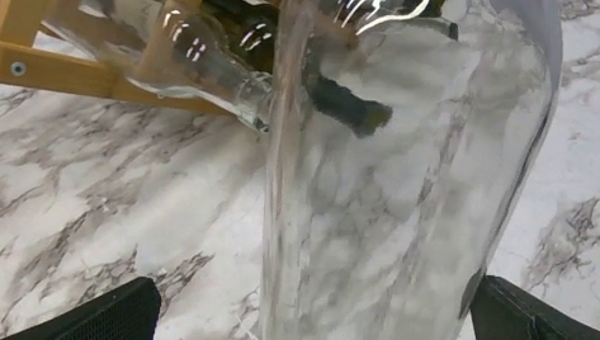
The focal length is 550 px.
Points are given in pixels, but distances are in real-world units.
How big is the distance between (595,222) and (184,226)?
0.319 metres

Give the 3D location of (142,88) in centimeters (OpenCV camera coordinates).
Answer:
(-9.4, -4.8, 34.3)

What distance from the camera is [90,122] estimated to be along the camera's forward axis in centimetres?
49.1

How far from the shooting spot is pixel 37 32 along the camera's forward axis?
31.4 centimetres

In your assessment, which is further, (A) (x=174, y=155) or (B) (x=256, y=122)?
(A) (x=174, y=155)

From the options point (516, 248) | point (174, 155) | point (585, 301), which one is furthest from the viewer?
point (174, 155)

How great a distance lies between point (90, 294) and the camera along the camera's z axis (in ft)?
1.269

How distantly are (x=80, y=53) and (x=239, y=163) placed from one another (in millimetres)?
154

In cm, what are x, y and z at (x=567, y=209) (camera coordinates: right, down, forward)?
(21.3, 3.2, 42.1)

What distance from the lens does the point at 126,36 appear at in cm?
33.7

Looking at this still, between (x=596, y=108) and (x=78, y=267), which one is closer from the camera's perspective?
(x=78, y=267)

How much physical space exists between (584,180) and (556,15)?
0.219m

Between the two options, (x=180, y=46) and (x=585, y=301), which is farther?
(x=585, y=301)

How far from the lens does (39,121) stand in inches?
19.45

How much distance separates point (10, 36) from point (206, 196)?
7.21 inches

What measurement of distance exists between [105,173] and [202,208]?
8.8 centimetres

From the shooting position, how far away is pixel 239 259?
1.317ft

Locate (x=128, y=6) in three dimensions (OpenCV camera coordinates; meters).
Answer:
(-0.100, -0.095, 0.341)

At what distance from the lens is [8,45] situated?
0.294 metres

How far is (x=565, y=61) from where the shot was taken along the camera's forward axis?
53.2 cm

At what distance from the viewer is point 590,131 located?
47.3cm

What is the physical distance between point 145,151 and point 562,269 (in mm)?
343

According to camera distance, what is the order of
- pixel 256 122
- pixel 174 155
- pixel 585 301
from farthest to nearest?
pixel 174 155, pixel 585 301, pixel 256 122
